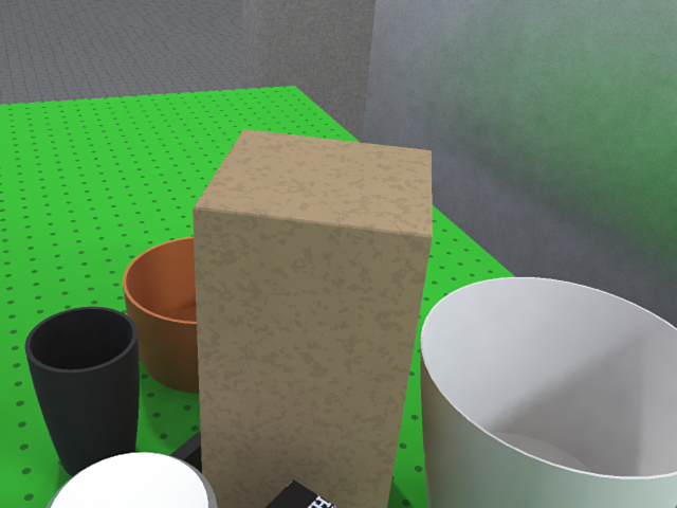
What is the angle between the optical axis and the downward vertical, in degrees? roughly 59 degrees
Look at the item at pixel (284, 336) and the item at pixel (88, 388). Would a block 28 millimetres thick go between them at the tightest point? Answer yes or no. yes
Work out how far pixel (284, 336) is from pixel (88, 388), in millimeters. roughly 152 millimetres
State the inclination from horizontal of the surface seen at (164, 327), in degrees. roughly 89 degrees
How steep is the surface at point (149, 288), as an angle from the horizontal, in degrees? roughly 84 degrees
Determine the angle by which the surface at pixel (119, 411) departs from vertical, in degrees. roughly 4 degrees
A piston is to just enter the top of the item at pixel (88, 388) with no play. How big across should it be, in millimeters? roughly 58 millimetres
